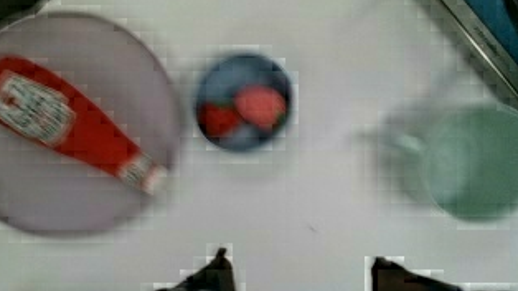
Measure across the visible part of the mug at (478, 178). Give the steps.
Actual span: about 13.0 cm
Endpoints: (449, 111), (495, 217)
Span in pixels = sqrt((495 - 449)^2 + (217 - 111)^2) = 116 px
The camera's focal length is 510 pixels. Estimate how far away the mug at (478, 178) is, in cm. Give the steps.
Distance from the camera = focal length * actual span / span in pixels = 510 * 13.0 / 116 = 57.2 cm
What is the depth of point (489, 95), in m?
0.595
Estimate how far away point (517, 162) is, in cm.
55.6
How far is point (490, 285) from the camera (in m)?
0.587
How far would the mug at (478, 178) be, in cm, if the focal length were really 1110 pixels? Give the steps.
Distance from the camera = focal length * actual span / span in pixels = 1110 * 13.0 / 116 = 124.4 cm
